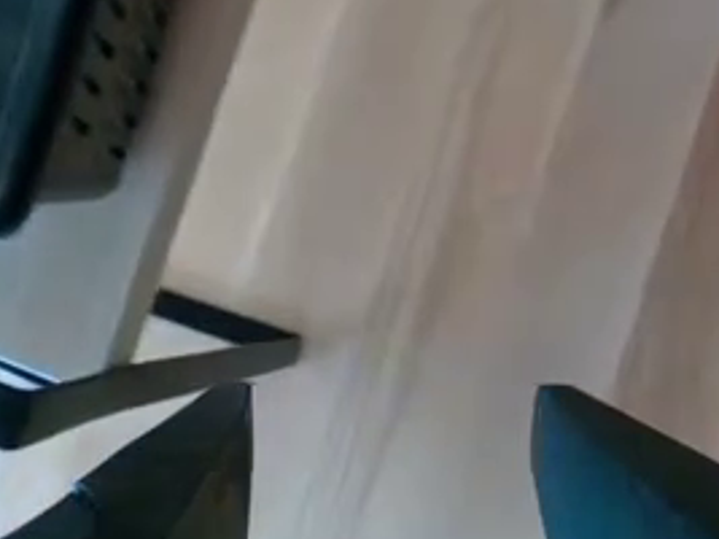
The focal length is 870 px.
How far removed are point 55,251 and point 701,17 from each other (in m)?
0.24

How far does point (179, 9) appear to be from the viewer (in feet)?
0.58

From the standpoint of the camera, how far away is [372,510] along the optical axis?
0.31 m

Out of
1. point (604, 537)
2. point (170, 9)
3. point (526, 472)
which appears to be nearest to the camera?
point (604, 537)

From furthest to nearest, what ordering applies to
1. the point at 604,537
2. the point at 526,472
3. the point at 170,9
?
1. the point at 526,472
2. the point at 170,9
3. the point at 604,537

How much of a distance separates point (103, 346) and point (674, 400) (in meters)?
0.20

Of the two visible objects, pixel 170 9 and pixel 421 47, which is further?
pixel 421 47

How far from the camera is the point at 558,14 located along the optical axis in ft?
1.04

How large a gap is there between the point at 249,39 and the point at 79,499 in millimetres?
292

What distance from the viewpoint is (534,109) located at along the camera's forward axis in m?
0.32

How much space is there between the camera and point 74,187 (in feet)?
0.52

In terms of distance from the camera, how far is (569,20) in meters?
0.32

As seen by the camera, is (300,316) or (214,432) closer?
(214,432)

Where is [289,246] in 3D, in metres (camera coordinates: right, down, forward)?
(-0.027, -0.009, 0.328)

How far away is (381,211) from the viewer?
1.060 feet

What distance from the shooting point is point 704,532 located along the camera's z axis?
0.229 feet

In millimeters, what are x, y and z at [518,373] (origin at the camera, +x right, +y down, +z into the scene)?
(55, 36, 308)

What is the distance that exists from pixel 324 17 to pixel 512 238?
11.2cm

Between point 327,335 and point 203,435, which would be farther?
point 327,335

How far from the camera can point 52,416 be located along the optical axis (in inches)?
6.10

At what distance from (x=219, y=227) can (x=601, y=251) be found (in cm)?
14.1

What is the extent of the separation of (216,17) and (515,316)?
16.8cm

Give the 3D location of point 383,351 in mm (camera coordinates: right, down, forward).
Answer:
(8, 30, 317)
